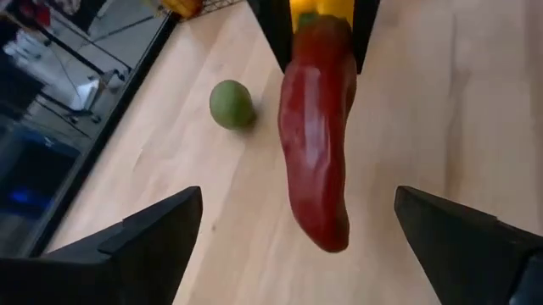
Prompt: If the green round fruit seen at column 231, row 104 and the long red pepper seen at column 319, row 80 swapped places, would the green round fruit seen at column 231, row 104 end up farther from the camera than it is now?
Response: No.

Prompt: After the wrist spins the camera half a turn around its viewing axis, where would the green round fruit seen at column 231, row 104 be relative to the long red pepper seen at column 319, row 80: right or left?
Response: Right.

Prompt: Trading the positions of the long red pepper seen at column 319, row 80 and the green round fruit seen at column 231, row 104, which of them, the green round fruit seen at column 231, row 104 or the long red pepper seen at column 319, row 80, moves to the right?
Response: The green round fruit.

